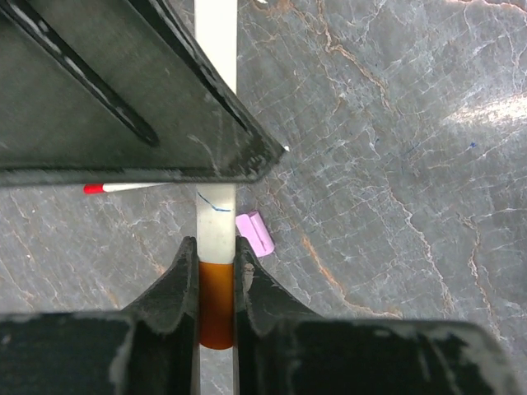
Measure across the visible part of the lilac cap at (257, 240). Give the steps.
Actual span ≈ 4.2 cm
Opposite edges: (245, 214), (265, 255)
Span in pixels = √((265 - 245)² + (255 - 214)²) = 46 px
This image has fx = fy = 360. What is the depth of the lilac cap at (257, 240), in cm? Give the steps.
Depth = focal length × actual span / span in pixels = 360 × 4.2 / 46 = 32.9 cm
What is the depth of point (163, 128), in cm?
9.2
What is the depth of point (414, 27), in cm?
22.9
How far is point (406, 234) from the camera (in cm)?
27.8
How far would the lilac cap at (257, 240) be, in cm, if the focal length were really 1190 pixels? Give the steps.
Depth = focal length × actual span / span in pixels = 1190 × 4.2 / 46 = 108.7 cm
